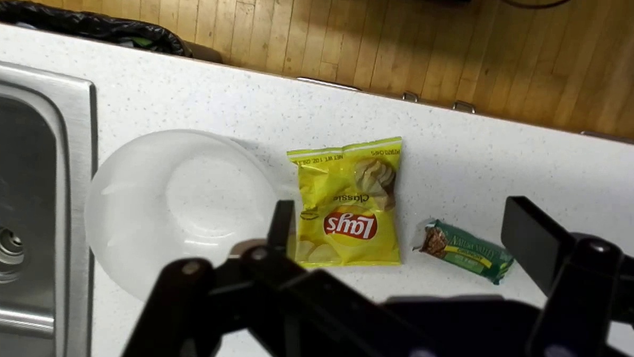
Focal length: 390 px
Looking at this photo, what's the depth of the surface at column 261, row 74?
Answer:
roughly 43.1 cm
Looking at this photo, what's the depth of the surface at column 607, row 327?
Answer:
roughly 8.1 cm
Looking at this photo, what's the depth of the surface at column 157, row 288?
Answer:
roughly 10.2 cm
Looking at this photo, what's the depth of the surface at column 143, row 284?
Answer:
roughly 44.1 cm
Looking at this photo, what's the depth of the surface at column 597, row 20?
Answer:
roughly 119.6 cm
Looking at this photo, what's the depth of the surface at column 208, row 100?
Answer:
roughly 44.1 cm
